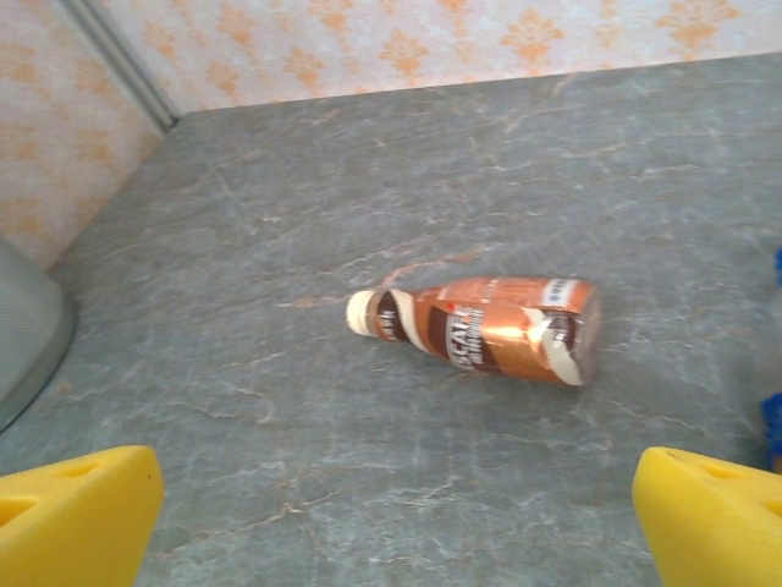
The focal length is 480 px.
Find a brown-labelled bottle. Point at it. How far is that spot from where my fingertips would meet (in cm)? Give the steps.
Where the fingertips would meet: pixel (397, 469), depth ≈ 9.3 cm
Brown-labelled bottle: pixel (483, 330), depth ≈ 26.6 cm
Forward = object depth - fingertip depth = 26.6 - 9.3 = 17.3 cm
Right of the fingertips ≈ 4.8 cm
Down from the fingertips ≈ -1.2 cm
Straight-line distance = √(forward² + right² + down²) = √(17.3² + 4.8² + (-1.2)²) = 18.0 cm
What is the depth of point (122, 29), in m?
0.661
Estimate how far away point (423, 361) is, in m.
0.329
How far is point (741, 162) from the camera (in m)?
0.349
